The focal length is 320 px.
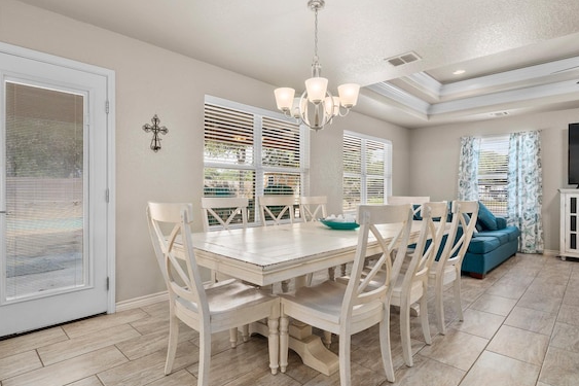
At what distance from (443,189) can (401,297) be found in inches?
209

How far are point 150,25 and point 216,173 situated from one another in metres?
1.52

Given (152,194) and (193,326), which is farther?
(152,194)

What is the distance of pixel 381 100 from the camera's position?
4.82 meters

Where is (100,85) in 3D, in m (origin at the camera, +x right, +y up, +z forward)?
(-1.58, 0.89, 2.62)

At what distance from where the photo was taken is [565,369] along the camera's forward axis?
197 centimetres

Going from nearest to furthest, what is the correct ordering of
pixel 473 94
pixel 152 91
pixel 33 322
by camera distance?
pixel 33 322 < pixel 152 91 < pixel 473 94

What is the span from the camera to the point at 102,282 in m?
2.65

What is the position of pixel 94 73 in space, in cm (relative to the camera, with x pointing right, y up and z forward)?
(-161, 98, 259)

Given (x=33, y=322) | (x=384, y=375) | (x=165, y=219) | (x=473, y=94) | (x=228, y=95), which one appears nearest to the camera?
(x=165, y=219)

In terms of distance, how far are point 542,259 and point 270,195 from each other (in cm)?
435

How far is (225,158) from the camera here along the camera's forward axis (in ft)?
11.8

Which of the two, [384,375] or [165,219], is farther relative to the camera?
[384,375]

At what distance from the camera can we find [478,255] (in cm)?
394

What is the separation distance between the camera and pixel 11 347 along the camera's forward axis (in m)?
2.10

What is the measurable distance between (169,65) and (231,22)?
34.3 inches

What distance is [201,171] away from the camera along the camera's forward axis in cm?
332

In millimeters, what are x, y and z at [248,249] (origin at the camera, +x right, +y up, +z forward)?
(-231, -314, 1772)

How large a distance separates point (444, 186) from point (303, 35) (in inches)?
198

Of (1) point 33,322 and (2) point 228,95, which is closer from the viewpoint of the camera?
(1) point 33,322

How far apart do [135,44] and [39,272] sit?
6.73ft

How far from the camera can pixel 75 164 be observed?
98.7 inches

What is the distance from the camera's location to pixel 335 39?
2.89 m
